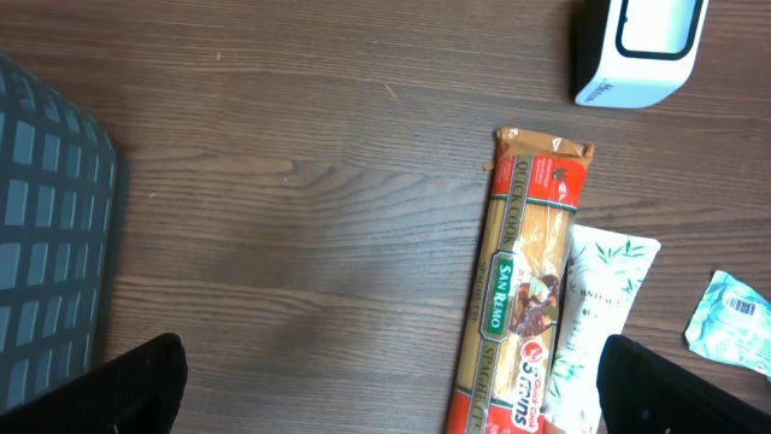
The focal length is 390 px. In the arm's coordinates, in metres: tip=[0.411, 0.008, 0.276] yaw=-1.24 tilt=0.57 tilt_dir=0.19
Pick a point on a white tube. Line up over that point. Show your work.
White tube: at (611, 257)
Where the gripper would land: (359, 284)
Gap right in the image ≈ 0.232 m
Gap up in the image ≈ 0.026 m
Image right, in the arm's axes = (cos(yaw), sin(yaw)) = (cos(-1.24), sin(-1.24)) = (0.325, -0.946)
Image up, in the arm's axes = (-sin(yaw), cos(yaw)) = (0.946, 0.325)
Move = gap right · image right + gap up · image up = 0.232 · (0.325, -0.946) + 0.026 · (0.946, 0.325) = (0.100, -0.211) m
Target = tip + move = (0.411, 0.008) + (0.100, -0.211) = (0.511, -0.203) m
Length of the move = √(0.100² + (-0.211)²) = 0.233 m
Lined up before moving (within 0.02 m)? 0.233 ≥ 0.02, so no
